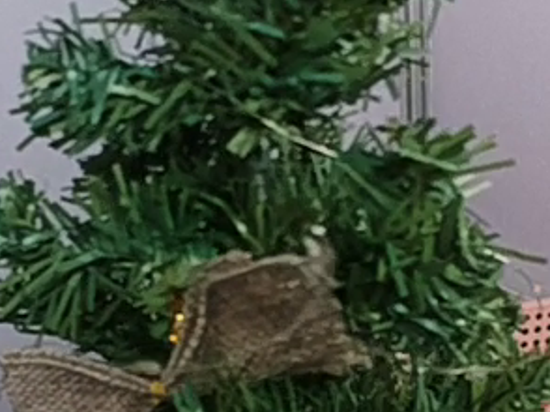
1. Which has the larger distance to the camera, the surface at (397, 113) or the surface at (298, 0)?
Farther: the surface at (397, 113)
2. Estimate the distance between the camera and the surface at (92, 281).
6.2 inches.
3. Where along the depth axis is the surface at (492, 42), counting from the camera?
It's roughly 30.5 inches from the lens.
4. From the viewpoint of this shot, is the surface at (17, 169) under 40 inches away? Answer yes or no.
yes
5. Depth estimate for the surface at (240, 208), please.
Around 6.5 inches.
6. i need the depth for the surface at (541, 29)
28.1 inches or so.
